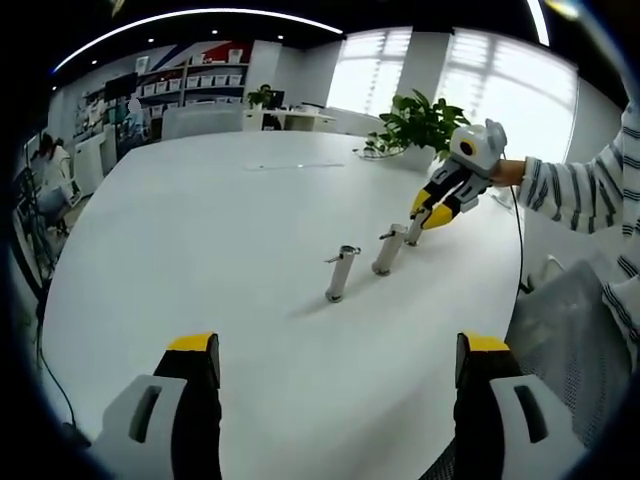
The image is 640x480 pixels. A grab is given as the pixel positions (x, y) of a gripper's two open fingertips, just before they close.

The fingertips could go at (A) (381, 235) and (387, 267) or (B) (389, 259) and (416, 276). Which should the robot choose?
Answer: A

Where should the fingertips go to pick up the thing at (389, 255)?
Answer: [[378, 238], [397, 261]]

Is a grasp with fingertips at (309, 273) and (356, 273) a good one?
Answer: Yes

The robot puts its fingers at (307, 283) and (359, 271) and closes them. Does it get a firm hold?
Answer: Yes

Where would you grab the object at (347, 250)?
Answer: [[325, 256], [346, 297]]

